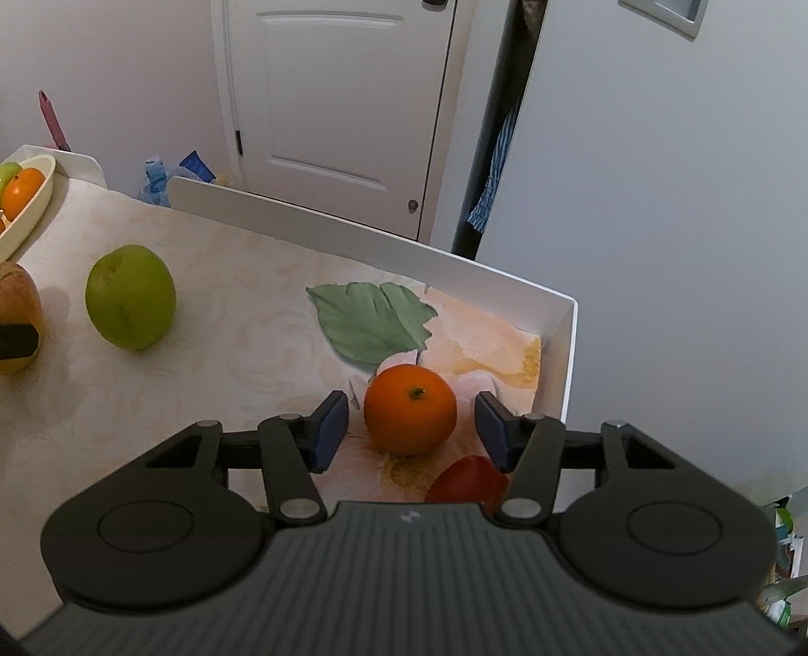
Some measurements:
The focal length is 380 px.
the tangerine_width = 3.8 cm
d(the red fruit seen at (x=467, y=480), the tangerine seen at (x=410, y=417)) = 3.3 cm
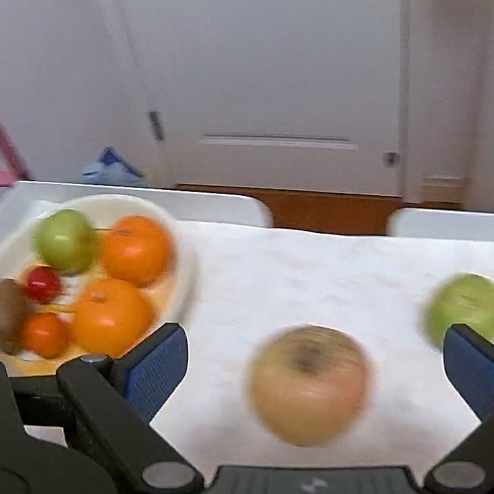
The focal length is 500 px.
the yellow apple_width = 7.1 cm
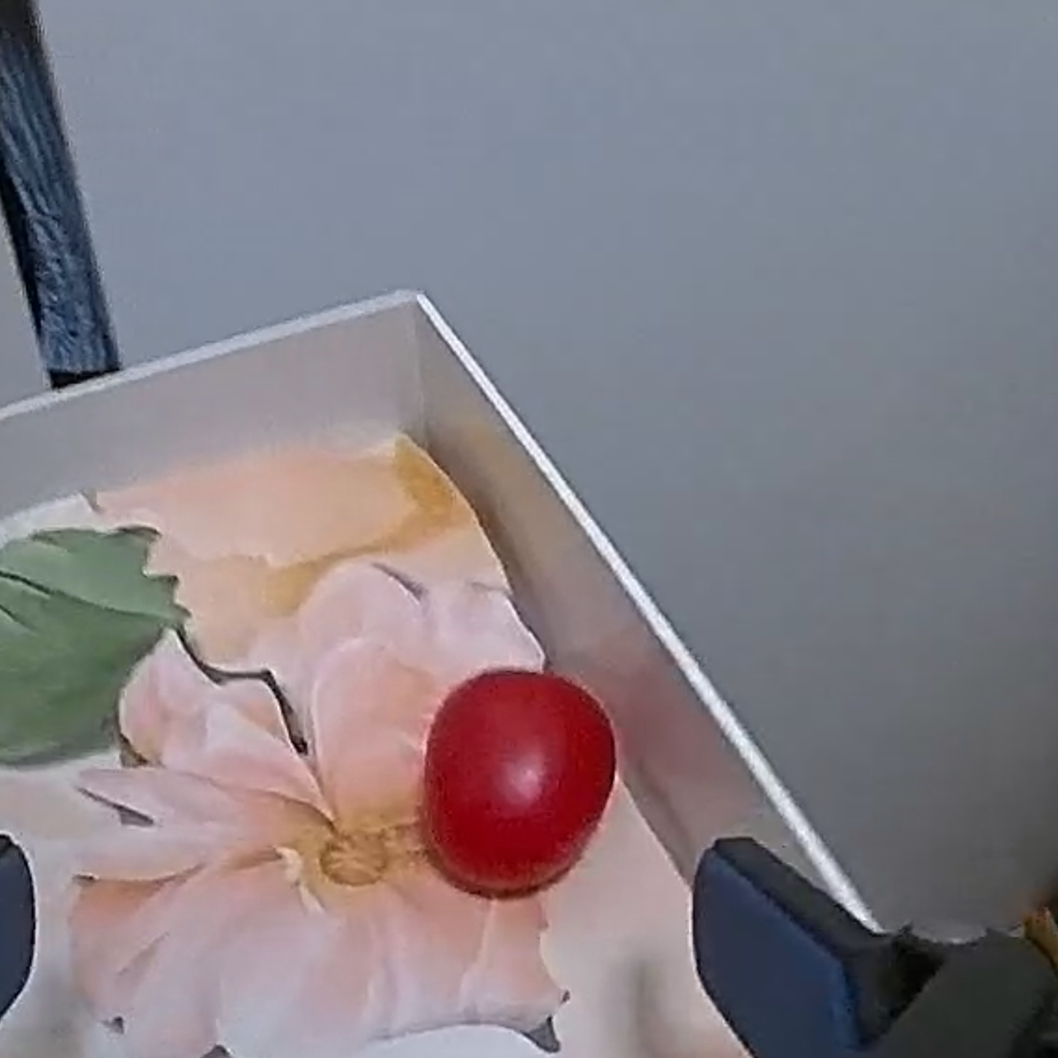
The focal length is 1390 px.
the red fruit_width = 3.0 cm
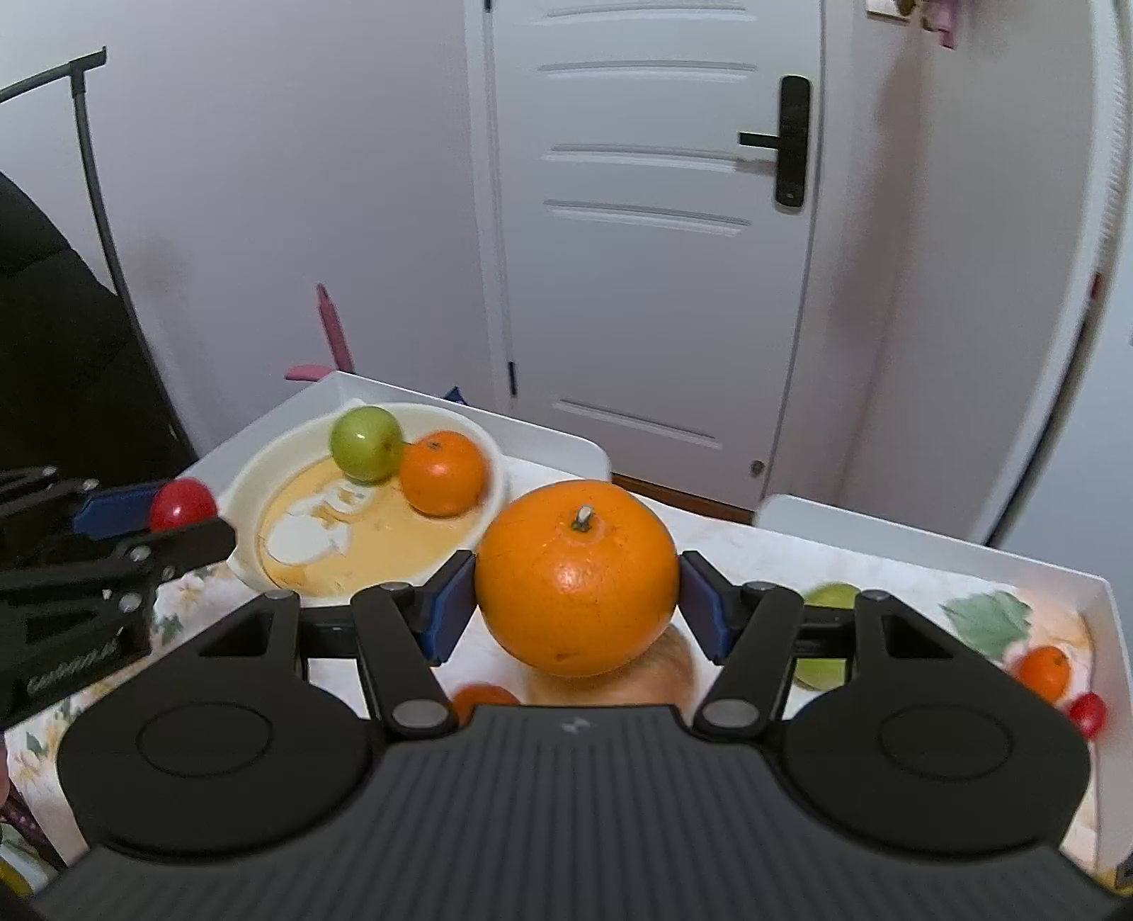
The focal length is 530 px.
the big orange_width = 5.1 cm
